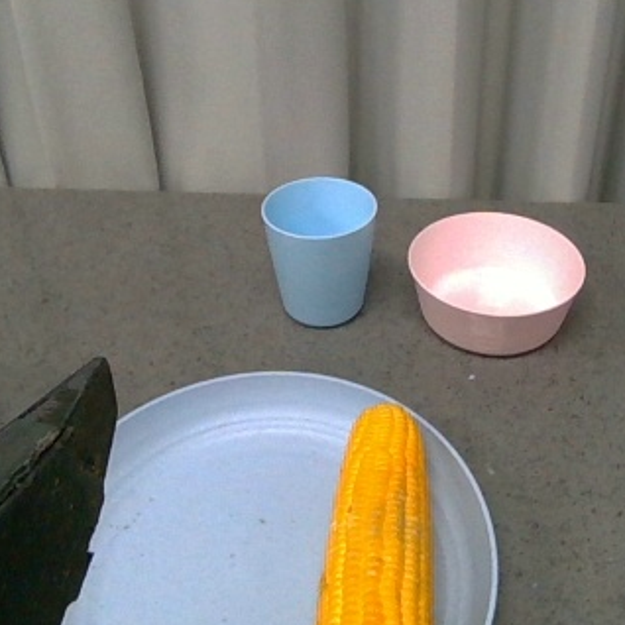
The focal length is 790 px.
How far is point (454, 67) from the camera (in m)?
0.648
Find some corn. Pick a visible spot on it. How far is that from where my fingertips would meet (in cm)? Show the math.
Where the fingertips would meet: pixel (418, 378), depth ≈ 10.0 cm
Corn: pixel (376, 614), depth ≈ 31.3 cm
Forward = object depth − fingertip depth = 31.3 − 10.0 = 21.3 cm
Right of the fingertips ≈ 0.0 cm
Down from the fingertips ≈ 14.3 cm
Distance = √(forward² + right² + down²) = √(21.3² + 0.0² + 14.3²) = 25.7 cm
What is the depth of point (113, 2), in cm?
63.5
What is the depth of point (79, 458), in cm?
8.8
